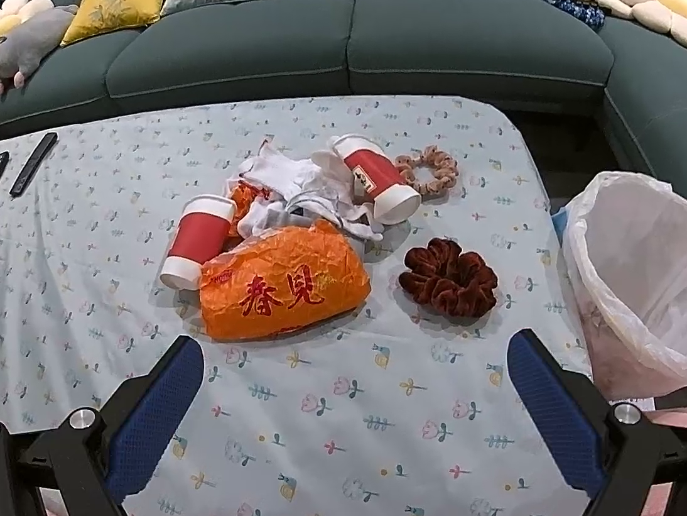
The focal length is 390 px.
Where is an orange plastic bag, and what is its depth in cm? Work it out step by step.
Position in the image: (286, 284)
Edge pixels: (201, 313), (357, 254)
Size in pixels = √((357 - 201)² + (313 - 254)²) = 167 px
Physical size ≈ 14.2 cm
Distance from the camera = focal length × physical size / size in pixels = 390 × 14.2 / 167 = 33.2 cm
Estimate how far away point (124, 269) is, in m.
0.375
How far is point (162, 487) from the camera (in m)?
0.233
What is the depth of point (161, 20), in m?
1.014
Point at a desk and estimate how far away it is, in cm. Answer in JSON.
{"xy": [37, 293], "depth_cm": 35.3}
